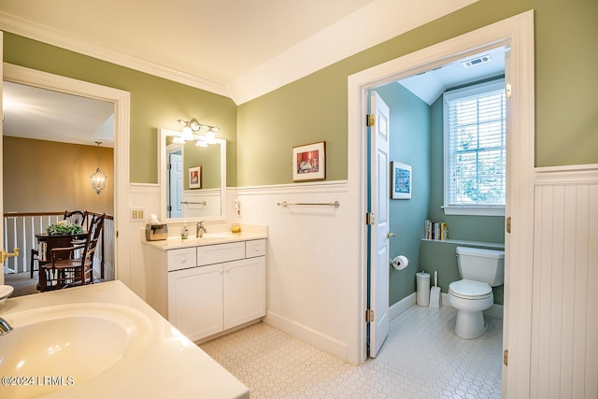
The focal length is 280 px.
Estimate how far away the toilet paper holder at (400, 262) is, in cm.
284.6
